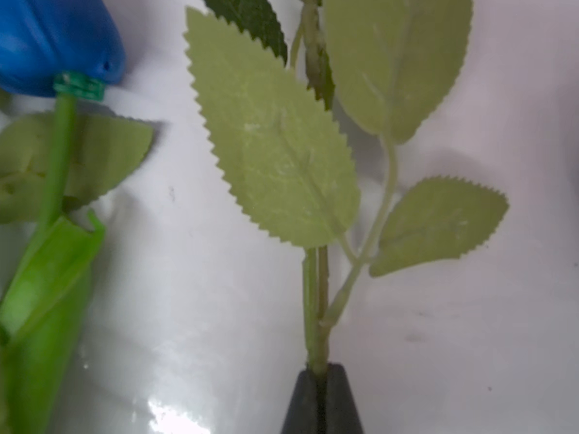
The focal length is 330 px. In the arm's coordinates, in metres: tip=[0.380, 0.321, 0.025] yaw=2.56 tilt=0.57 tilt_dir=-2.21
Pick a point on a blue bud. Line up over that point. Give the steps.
Blue bud: pixel (32, 15)
Going straight down, the gripper lands at: (317, 393)
Error right in the image ≈ -0.069 m
Error up in the image ≈ 0.090 m
Image right, in the arm's axes = (cos(yaw), sin(yaw)) = (cos(2.56), sin(2.56)) = (-0.836, 0.549)
Image up, in the arm's axes = (-sin(yaw), cos(yaw)) = (-0.549, -0.836)
Move = error right × image right + error up × image up = -0.069 × (-0.836, 0.549) + 0.090 × (-0.549, -0.836) = (0.008, -0.113) m
Target = tip + move = (0.380, 0.321) + (0.008, -0.113) = (0.388, 0.208) m
Distance to move = √(0.008² + (-0.113)²) = 0.113 m
Lined up to begin with (within 0.02 m)? 0.113 ≥ 0.02, so no
